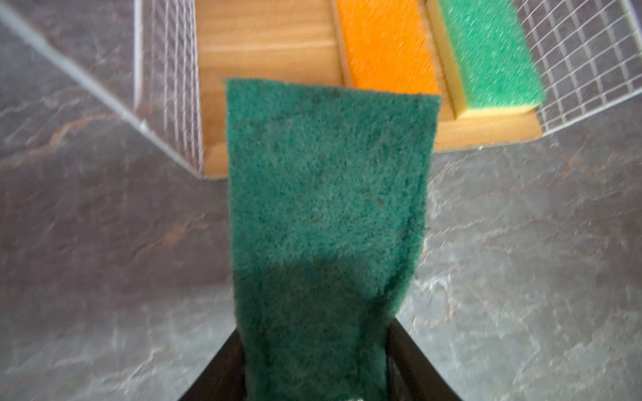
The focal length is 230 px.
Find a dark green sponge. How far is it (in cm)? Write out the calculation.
Location: (326, 194)
Endpoints: (230, 238), (419, 255)
Span in the image = sqrt((419 - 230)**2 + (255 - 238)**2) = 190 px
Physical span ~ 6.4 cm
Distance from the camera = focal length * physical span / span in the image = 230 * 6.4 / 190 = 7.7 cm
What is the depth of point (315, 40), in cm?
19.5
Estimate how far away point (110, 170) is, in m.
0.170
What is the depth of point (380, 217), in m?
0.077
